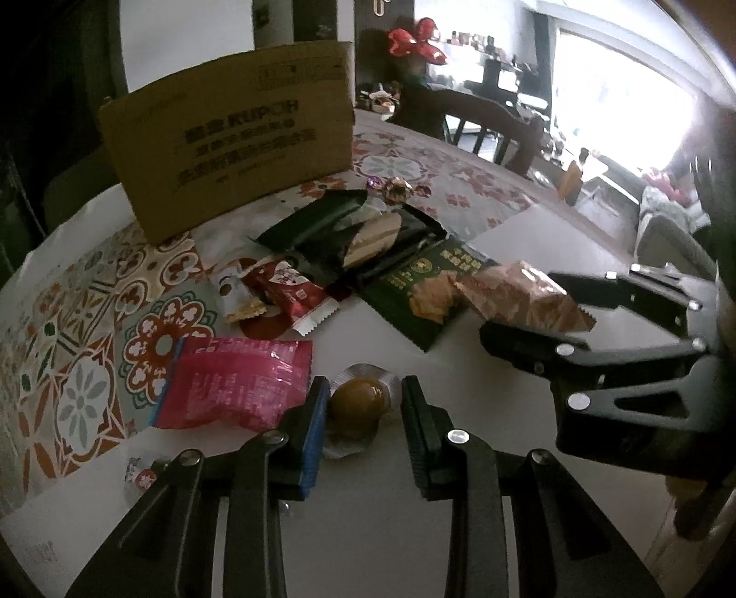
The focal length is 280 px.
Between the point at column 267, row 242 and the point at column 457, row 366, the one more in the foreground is the point at column 457, row 366.
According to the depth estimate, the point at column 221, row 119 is 170 mm from the camera.
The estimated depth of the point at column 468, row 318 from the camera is 162 mm.
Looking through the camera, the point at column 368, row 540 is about 89 mm away.
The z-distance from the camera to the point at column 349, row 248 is 172 mm.
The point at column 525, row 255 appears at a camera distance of 202 mm.
